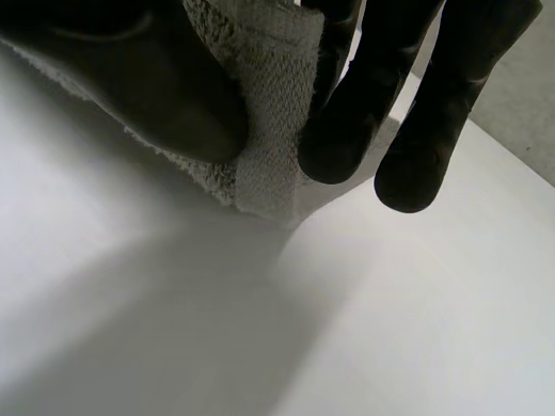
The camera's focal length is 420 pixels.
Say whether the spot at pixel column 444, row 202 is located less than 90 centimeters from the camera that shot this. yes
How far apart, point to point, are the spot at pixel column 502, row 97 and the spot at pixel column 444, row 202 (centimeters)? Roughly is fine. Taking depth into account, the spot at pixel column 502, row 97 and the spot at pixel column 444, row 202 are 29 centimeters apart.
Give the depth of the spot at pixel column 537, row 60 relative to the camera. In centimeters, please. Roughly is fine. The estimated depth of the spot at pixel column 537, row 60 from the camera is 56 centimeters.
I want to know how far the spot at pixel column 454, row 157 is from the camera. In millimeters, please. The z-distance from the camera to the spot at pixel column 454, row 157 is 508 millimeters.
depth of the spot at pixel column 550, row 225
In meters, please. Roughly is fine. In this image, the depth of the spot at pixel column 550, row 225 is roughly 0.50 meters.
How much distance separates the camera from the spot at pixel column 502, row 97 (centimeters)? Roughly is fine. The spot at pixel column 502, row 97 is at a depth of 60 centimeters.
